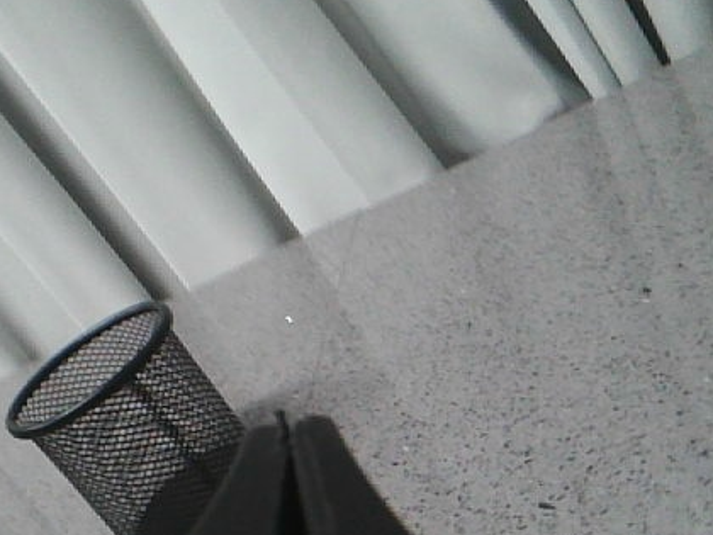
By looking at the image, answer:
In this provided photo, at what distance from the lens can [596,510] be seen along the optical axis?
288 millimetres

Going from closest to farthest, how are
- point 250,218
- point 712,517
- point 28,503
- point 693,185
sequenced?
point 712,517
point 693,185
point 28,503
point 250,218

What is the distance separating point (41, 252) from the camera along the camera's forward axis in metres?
0.712

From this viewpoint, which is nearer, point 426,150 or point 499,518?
point 499,518

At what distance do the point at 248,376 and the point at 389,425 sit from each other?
14.8cm

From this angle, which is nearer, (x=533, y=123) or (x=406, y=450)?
(x=406, y=450)

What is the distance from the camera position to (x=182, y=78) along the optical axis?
655mm

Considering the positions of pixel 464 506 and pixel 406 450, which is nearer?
pixel 464 506

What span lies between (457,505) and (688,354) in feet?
0.343

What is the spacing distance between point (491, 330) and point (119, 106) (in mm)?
382

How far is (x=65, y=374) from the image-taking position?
0.413 metres

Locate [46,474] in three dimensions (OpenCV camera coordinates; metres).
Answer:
(-0.206, 0.138, 0.543)

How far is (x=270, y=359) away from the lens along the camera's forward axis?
51.6 centimetres

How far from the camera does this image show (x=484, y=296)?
17.45 inches

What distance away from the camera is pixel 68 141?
69.5 cm

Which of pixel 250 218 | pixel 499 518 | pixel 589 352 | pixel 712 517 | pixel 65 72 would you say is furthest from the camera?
pixel 250 218

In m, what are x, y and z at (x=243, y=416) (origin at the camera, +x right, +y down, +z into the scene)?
(-0.064, 0.085, 0.471)

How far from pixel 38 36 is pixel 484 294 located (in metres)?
0.405

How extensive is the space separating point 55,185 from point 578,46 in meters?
0.435

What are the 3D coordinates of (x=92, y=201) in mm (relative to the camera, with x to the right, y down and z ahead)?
(-233, -59, 720)

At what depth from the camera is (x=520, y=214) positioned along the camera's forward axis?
19.71 inches

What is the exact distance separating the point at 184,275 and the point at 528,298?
38.9cm

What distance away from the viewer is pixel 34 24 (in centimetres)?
61.8
